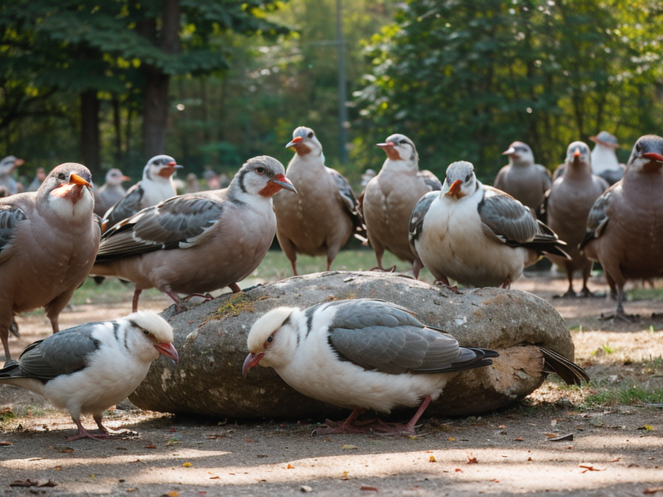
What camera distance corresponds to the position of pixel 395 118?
61.8 feet

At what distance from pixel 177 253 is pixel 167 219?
0.34 m

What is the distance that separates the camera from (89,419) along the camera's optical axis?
576cm

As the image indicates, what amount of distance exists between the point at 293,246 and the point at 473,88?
11154 millimetres

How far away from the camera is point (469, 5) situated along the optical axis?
18.0 meters

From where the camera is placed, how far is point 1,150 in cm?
3207

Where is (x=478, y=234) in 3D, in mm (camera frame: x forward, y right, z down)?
(6220, 1168, -113)

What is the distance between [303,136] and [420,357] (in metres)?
4.15

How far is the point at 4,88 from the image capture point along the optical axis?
1156 inches

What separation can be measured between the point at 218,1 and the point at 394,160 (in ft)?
55.7

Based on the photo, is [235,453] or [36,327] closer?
[235,453]

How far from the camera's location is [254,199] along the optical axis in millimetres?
6392

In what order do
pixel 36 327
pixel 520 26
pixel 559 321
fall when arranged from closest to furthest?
pixel 559 321, pixel 36 327, pixel 520 26

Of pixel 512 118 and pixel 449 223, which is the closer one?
pixel 449 223

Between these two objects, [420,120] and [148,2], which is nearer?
[420,120]

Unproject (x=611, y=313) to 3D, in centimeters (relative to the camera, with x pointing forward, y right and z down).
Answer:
(947, 338, 79)

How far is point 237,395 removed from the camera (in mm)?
5353

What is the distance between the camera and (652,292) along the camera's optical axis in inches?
475

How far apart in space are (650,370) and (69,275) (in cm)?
485

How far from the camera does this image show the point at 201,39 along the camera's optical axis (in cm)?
2629

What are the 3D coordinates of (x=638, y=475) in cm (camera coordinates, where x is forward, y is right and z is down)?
(374, 147, 109)

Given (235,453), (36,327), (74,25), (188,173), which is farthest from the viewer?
(188,173)

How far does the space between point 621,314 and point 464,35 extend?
10367 millimetres
